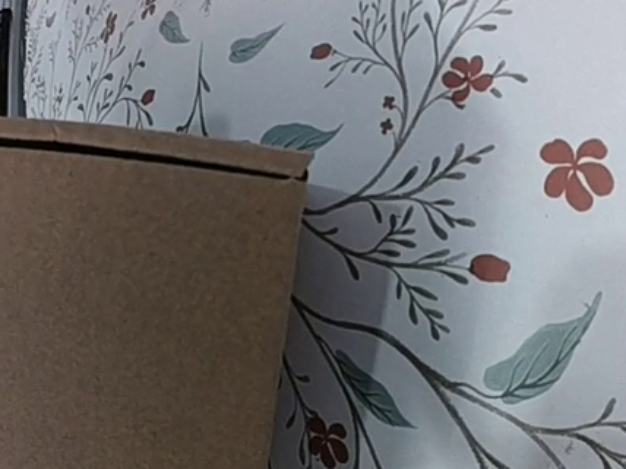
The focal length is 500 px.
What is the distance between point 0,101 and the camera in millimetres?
404

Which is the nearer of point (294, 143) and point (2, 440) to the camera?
point (2, 440)

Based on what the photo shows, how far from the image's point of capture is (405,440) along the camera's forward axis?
116 millimetres

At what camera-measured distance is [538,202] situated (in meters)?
0.101

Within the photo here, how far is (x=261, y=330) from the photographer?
92 mm

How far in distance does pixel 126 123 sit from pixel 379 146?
144mm

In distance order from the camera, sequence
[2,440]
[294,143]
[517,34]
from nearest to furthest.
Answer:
[2,440]
[517,34]
[294,143]

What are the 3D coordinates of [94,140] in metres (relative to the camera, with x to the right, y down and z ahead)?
(-0.041, -0.018, 0.087)

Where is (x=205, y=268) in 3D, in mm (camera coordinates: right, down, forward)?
(-20, 6, 90)

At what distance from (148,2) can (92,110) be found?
0.220 feet

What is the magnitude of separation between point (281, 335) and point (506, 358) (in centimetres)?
5.1

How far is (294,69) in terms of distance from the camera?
0.153 meters

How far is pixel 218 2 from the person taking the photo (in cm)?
18.5

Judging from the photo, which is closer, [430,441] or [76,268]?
[76,268]

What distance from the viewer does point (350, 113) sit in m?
0.137

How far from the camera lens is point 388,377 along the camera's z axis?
0.398 feet

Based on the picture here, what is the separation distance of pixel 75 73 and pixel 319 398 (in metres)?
0.257

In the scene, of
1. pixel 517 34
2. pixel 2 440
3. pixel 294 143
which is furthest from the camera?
pixel 294 143

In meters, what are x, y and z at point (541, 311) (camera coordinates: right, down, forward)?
(0.049, 0.016, 0.098)

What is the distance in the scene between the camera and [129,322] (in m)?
0.088

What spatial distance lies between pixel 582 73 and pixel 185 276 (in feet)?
0.309

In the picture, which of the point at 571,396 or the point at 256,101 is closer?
the point at 571,396

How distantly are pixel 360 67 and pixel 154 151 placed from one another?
0.234 feet
